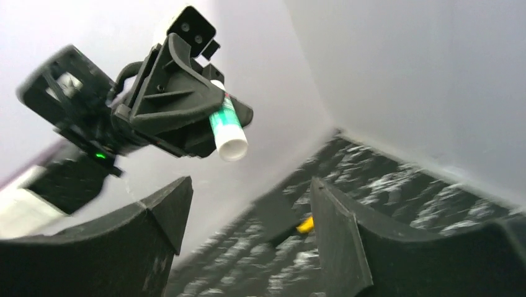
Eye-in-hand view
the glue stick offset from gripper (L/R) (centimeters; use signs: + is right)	-1.3
